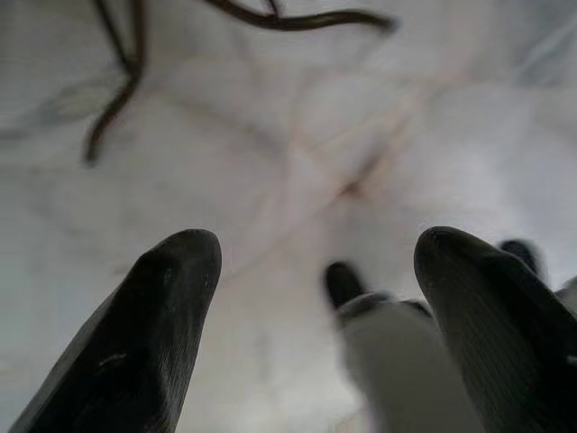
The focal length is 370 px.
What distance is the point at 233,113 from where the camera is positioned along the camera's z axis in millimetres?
749

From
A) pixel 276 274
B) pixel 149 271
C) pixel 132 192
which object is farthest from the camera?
pixel 132 192

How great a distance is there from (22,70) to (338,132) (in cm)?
74.1

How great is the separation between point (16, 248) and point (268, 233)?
0.563 meters

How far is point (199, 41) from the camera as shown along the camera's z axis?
2.578 feet

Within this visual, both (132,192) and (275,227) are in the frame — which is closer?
(275,227)

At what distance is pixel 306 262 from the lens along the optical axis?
662 mm

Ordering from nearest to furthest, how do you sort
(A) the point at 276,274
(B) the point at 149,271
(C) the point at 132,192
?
(B) the point at 149,271
(A) the point at 276,274
(C) the point at 132,192

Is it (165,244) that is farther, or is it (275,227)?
(275,227)

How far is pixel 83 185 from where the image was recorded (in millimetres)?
788

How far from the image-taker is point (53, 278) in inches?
30.44

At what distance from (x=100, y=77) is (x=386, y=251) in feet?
2.345

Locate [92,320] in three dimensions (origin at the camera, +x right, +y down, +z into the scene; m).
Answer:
(-0.033, 0.018, 0.061)

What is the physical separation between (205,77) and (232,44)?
89mm

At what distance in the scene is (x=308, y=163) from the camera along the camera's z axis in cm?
68.3

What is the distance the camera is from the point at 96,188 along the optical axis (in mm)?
783

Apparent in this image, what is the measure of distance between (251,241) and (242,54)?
0.394 metres

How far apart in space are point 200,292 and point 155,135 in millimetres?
764

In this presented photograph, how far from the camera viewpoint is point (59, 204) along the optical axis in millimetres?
790

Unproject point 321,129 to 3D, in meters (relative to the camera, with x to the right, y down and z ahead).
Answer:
(0.057, -0.162, 0.688)

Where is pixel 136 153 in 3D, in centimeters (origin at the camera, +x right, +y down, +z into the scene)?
(-32.8, -13.2, 77.9)

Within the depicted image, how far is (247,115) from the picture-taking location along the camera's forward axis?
0.740 metres
